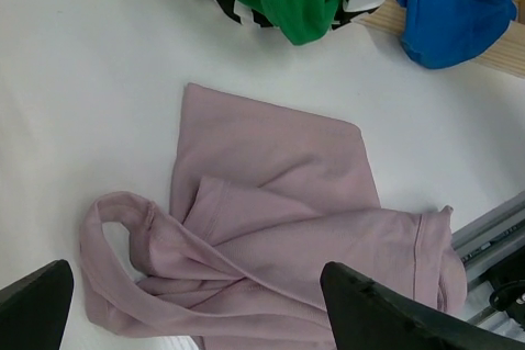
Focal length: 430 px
Gripper needs to go left or right to reach the blue cloth located at (x=461, y=11)? Right.
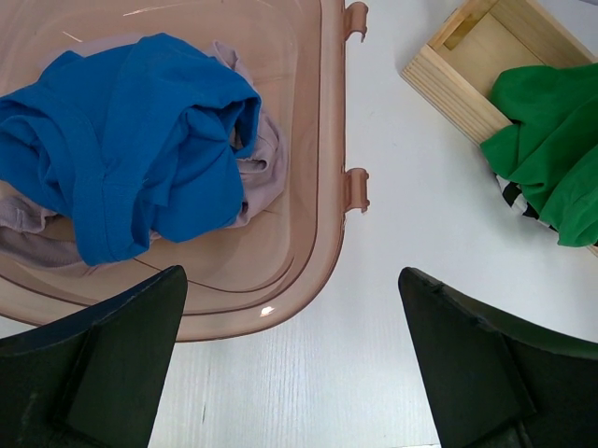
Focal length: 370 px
Gripper needs to go left or right to reach the blue cloth located at (x=115, y=142)? Left.
